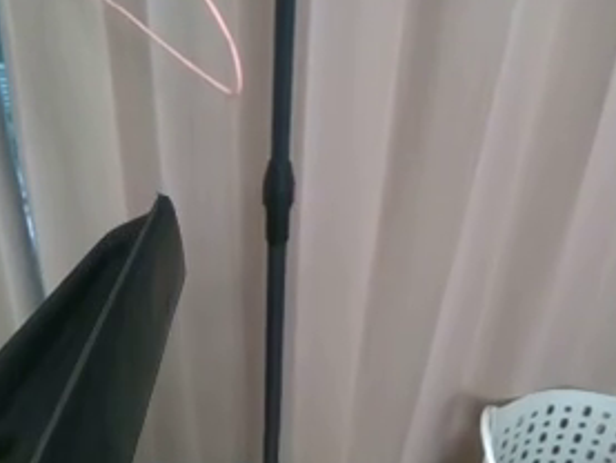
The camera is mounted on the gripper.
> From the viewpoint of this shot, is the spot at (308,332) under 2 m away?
Yes
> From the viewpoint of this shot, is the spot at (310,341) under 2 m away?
Yes
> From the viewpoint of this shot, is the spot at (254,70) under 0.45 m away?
No
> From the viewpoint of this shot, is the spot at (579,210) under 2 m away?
Yes
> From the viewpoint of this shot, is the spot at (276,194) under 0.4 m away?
No
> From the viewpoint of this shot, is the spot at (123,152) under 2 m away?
Yes
